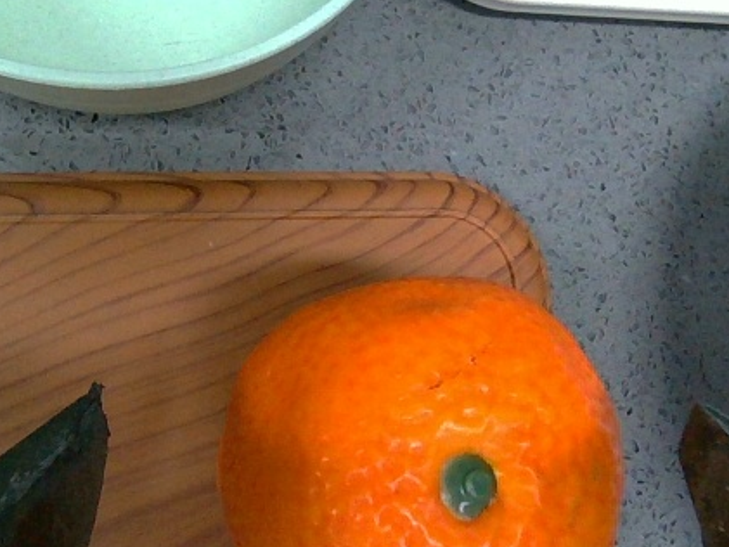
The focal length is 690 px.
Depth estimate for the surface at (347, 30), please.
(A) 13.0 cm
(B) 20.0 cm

(B) 20.0 cm

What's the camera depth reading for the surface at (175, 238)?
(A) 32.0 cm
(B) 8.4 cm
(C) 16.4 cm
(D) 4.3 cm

(C) 16.4 cm

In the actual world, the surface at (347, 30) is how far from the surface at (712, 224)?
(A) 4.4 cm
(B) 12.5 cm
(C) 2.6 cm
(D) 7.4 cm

(B) 12.5 cm

